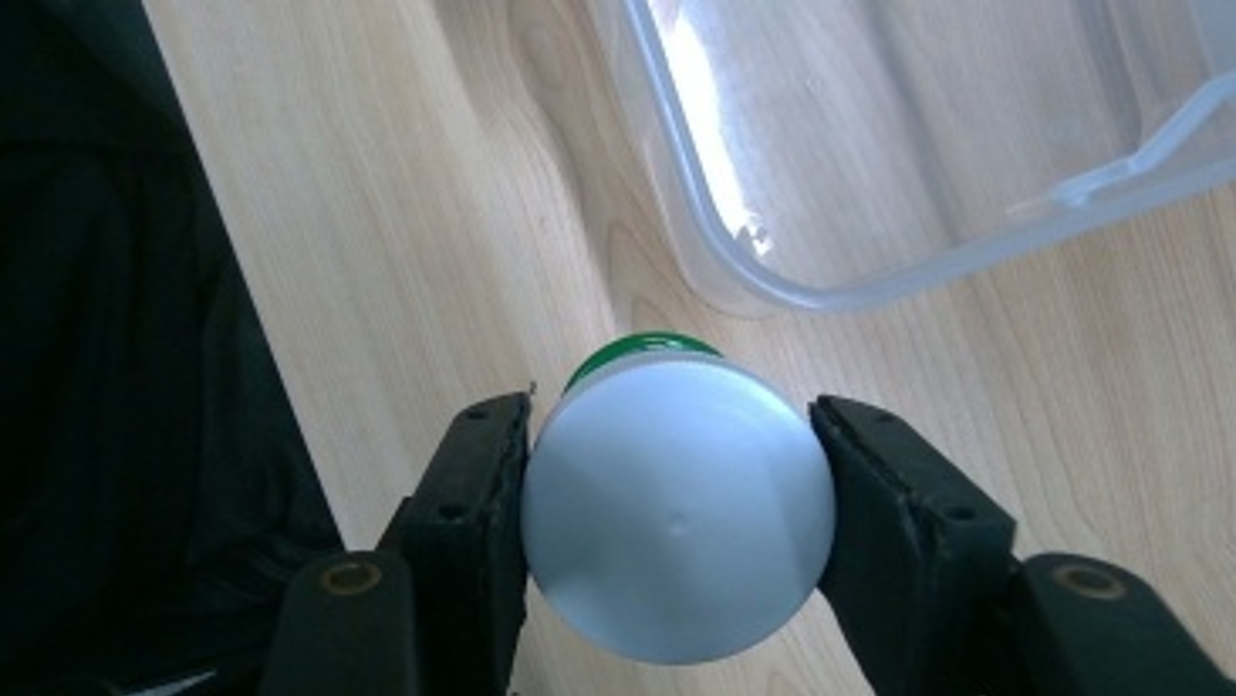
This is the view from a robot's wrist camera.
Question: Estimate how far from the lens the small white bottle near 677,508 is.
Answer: The depth is 87 millimeters.

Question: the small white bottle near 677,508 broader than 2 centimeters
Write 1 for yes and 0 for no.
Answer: 1

